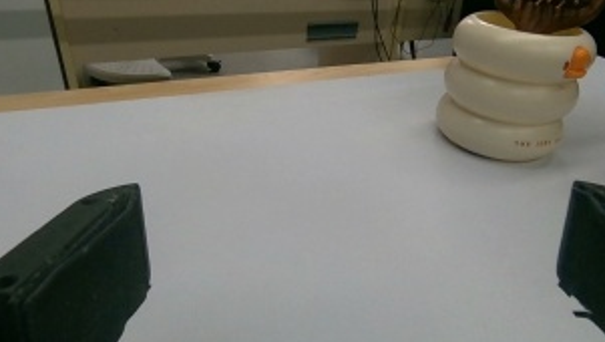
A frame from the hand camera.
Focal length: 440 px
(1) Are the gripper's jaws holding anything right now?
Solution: No, they're empty.
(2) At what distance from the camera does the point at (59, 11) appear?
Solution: about 122.7 cm
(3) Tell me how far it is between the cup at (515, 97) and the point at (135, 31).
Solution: about 129.0 cm
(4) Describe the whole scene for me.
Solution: A pale tabletop with a wooden edge fills most of the view, with two dark gripper jaws showing at the lower left and right. Toward the upper right stands a cream container shaped like stacked rings, with a small orange duck-bill shape on its side and something brown in its top. Behind the table are a beige panel, some cables and a light-colored object lower down.
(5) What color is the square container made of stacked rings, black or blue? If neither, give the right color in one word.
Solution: Cream.
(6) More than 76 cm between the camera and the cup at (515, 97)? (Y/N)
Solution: N
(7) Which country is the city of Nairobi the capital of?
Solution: Nairobi is the capital of Kenya.
